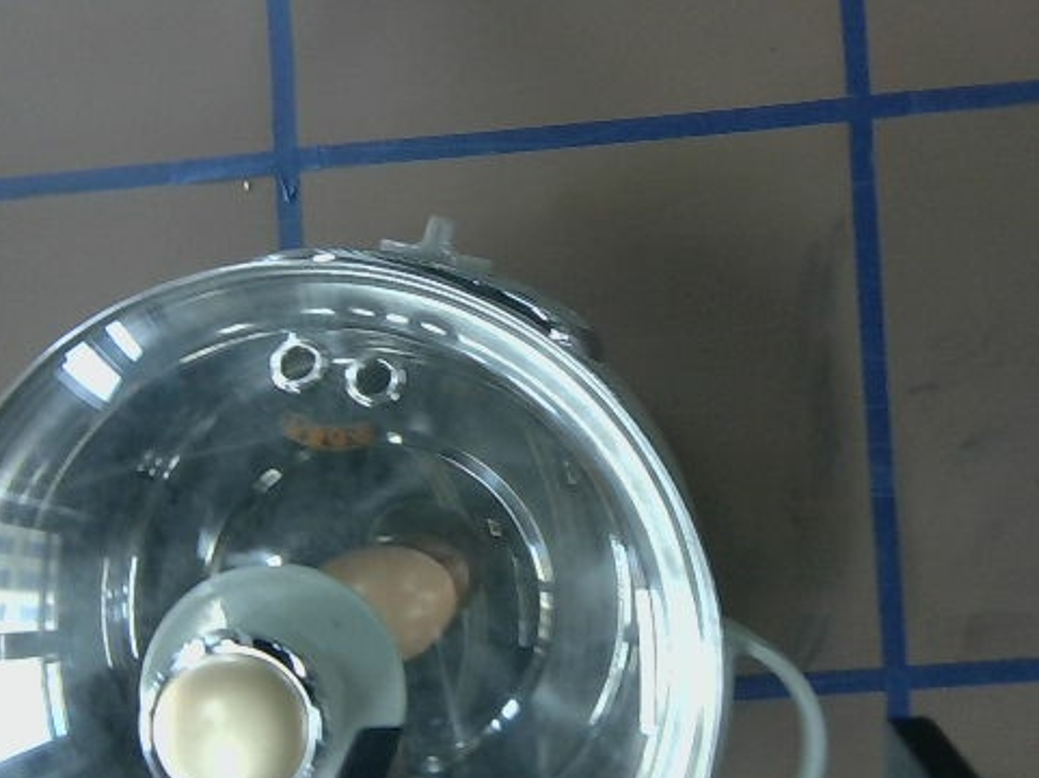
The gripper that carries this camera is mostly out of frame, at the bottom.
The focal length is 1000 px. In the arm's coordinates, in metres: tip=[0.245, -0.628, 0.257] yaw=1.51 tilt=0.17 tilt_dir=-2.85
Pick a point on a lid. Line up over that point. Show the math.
Lid: at (307, 506)
Spot straight below the gripper: (635, 620)
Offset right in the picture ≈ -0.122 m
Offset up in the picture ≈ 0.033 m
Picture right, in the arm's axes = (cos(yaw), sin(yaw)) = (cos(1.51), sin(1.51)) = (0.061, 0.998)
Picture up, in the arm's axes = (-sin(yaw), cos(yaw)) = (-0.998, 0.061)
Move = offset right × picture right + offset up × picture up = -0.122 × (0.061, 0.998) + 0.033 × (-0.998, 0.061) = (-0.040, -0.120) m
Target = tip + move = (0.245, -0.628) + (-0.040, -0.120) = (0.205, -0.748) m
Length of the move = √((-0.040)² + (-0.120)²) = 0.126 m
Lined up before the move (within 0.02 m)? 0.126 ≥ 0.02, so no
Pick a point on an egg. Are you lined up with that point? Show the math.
Egg: at (402, 582)
Spot straight below the gripper: (635, 620)
Offset right in the picture ≈ -0.080 m
Offset up in the picture ≈ 0.008 m
Picture right, in the arm's axes = (cos(yaw), sin(yaw)) = (cos(1.51), sin(1.51)) = (0.061, 0.998)
Picture up, in the arm's axes = (-sin(yaw), cos(yaw)) = (-0.998, 0.061)
Move = offset right × picture right + offset up × picture up = -0.080 × (0.061, 0.998) + 0.008 × (-0.998, 0.061) = (-0.013, -0.079) m
Target = tip + move = (0.245, -0.628) + (-0.013, -0.079) = (0.232, -0.707) m
Length of the move = √((-0.013)² + (-0.079)²) = 0.080 m
Lined up (within 0.02 m)? 0.080 ≥ 0.02, so no
